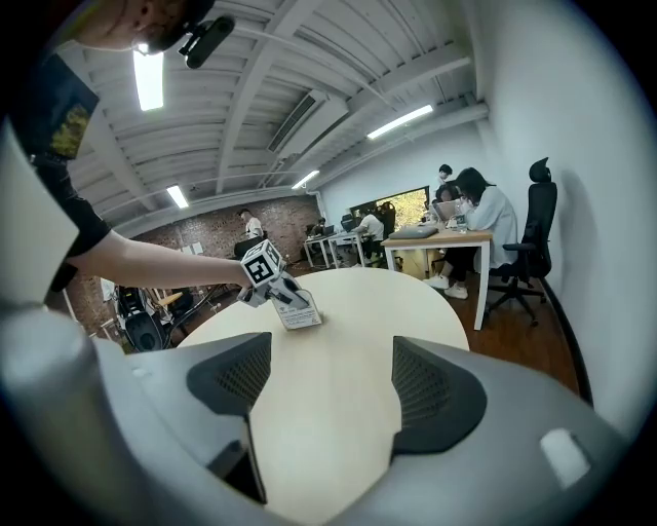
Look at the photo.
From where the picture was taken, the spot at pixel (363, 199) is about four hundred forty-seven centimetres away.
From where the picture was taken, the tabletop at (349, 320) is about forty-one centimetres away.
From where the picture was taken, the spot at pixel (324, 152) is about three hundred fifty-five centimetres away.
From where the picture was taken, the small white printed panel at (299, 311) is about forty centimetres away.
